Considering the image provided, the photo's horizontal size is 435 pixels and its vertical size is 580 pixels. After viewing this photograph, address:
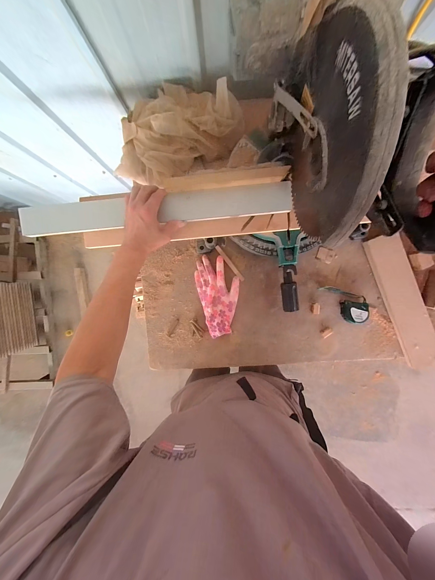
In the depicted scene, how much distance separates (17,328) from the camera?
1.20 metres

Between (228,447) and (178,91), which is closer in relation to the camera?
(228,447)

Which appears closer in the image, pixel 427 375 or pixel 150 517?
pixel 150 517

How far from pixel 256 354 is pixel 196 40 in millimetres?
727

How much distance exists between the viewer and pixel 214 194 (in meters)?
0.43

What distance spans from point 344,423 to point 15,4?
7.479 feet

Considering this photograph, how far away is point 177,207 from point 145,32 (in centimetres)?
36.5

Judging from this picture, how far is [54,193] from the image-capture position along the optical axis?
1.11 meters

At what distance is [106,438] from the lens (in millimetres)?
260

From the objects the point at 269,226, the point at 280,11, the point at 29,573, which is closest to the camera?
the point at 29,573

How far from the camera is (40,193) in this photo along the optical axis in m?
1.12

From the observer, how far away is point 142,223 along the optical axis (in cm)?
38.9

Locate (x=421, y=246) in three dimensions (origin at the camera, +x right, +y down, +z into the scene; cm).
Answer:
(24.7, -5.3, 24.4)

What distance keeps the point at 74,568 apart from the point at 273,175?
0.57 m

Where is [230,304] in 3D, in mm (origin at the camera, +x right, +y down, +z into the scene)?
(34, 39, 541)

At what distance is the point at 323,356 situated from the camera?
0.56 m

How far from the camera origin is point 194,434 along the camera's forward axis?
0.992ft

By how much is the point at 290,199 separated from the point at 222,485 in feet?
1.58

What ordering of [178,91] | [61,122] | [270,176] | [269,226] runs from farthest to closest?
[61,122], [178,91], [269,226], [270,176]

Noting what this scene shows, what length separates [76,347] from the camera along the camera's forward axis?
31.8 cm

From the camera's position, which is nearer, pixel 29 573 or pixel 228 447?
pixel 29 573

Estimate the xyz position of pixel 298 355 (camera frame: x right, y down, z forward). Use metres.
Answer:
(0.226, 0.183, 0.566)

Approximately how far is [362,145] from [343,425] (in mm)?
1886
